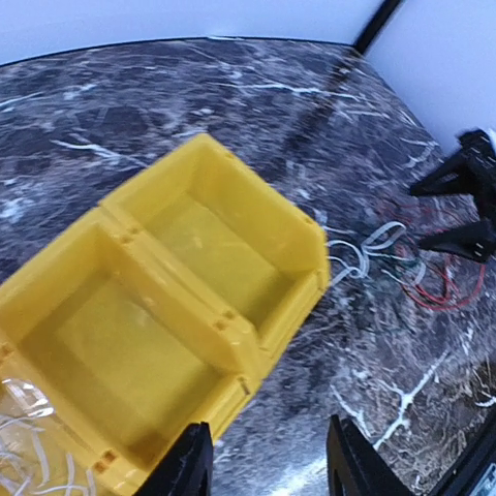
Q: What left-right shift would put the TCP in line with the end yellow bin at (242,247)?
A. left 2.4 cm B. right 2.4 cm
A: A
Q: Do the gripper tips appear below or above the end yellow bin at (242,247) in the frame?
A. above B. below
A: B
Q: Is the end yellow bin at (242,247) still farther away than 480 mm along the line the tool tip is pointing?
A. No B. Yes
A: A
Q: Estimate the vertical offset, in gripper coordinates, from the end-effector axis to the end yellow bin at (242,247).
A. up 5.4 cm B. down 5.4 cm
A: B
